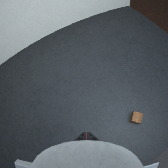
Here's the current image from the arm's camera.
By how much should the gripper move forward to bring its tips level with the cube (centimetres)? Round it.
17cm
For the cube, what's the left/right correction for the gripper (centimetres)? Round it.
Right 15cm
